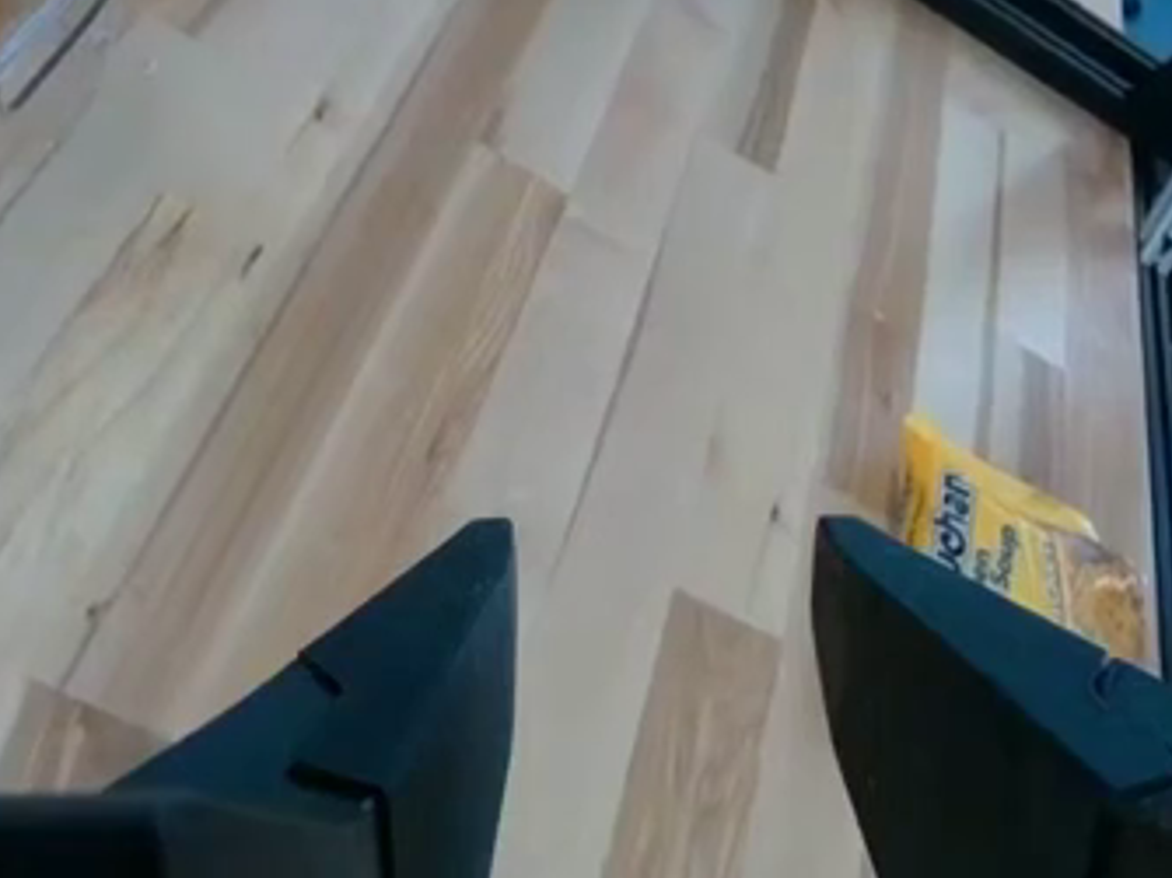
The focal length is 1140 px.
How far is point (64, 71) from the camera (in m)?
0.399
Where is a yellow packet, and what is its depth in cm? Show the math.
Location: (1023, 547)
Opposite edges: (899, 470), (1143, 622)
Apparent size = √((1143 − 899)² + (622 − 470)²) = 287 px
Physical size ≈ 11.3 cm
Distance = focal length × physical size ÷ apparent size = 1140 × 11.3 ÷ 287 = 44.9 cm
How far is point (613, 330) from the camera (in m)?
0.451
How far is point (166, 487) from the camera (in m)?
0.342
